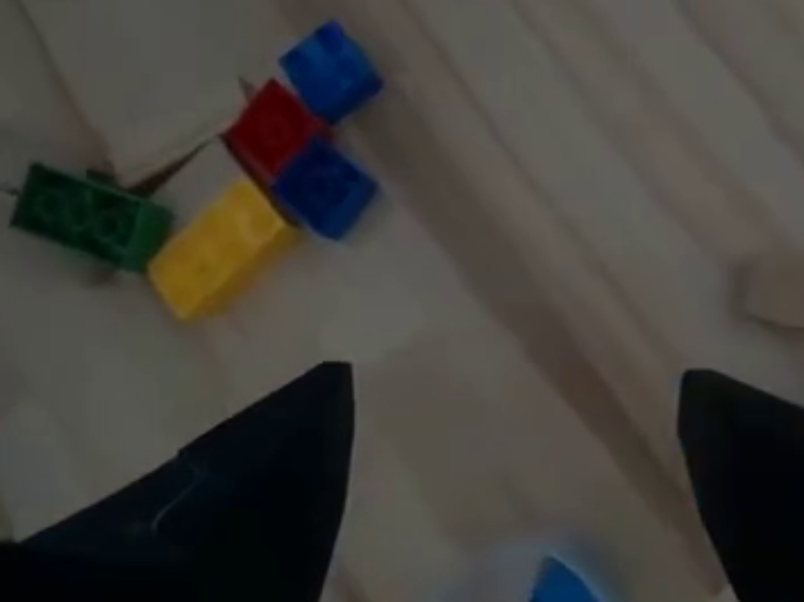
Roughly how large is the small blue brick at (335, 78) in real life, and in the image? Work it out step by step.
Real size: about 3.8 cm
Edge pixels: (305, 38), (357, 107)
Size in the image = sqrt((357 - 305)^2 + (107 - 38)^2) = 86 px
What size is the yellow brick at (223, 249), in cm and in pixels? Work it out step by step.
Real size: about 6.3 cm
Edge pixels: (166, 301), (271, 207)
Size in the image = sqrt((271 - 166)^2 + (301 - 207)^2) = 141 px
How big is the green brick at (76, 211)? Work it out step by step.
Real size: about 6.9 cm
Edge pixels: (21, 190), (163, 245)
Size in the image = sqrt((163 - 21)^2 + (245 - 190)^2) = 152 px
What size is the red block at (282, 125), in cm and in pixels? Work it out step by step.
Real size: about 3.7 cm
Edge pixels: (244, 164), (304, 104)
Size in the image = sqrt((304 - 244)^2 + (164 - 104)^2) = 85 px
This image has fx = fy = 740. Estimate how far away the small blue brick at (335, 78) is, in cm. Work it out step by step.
Depth = focal length * real size / size in the image = 740 * 3.8 / 86 = 32.7 cm
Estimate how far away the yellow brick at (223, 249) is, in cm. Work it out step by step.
Depth = focal length * real size / size in the image = 740 * 6.3 / 141 = 33.1 cm
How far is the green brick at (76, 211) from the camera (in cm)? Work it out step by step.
Depth = focal length * real size / size in the image = 740 * 6.9 / 152 = 33.6 cm
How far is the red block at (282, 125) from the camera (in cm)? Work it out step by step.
Depth = focal length * real size / size in the image = 740 * 3.7 / 85 = 32.2 cm
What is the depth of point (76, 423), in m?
0.350
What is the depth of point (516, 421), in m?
0.309
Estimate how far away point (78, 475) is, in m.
0.347
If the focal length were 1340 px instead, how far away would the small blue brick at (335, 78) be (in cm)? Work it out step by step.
Depth = focal length * real size / size in the image = 1340 * 3.8 / 86 = 59.2 cm
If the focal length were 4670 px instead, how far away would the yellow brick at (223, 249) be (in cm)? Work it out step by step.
Depth = focal length * real size / size in the image = 4670 * 6.3 / 141 = 208.7 cm
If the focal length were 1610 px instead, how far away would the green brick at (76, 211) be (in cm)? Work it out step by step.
Depth = focal length * real size / size in the image = 1610 * 6.9 / 152 = 73.1 cm
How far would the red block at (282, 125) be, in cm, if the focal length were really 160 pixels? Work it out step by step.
Depth = focal length * real size / size in the image = 160 * 3.7 / 85 = 7.0 cm
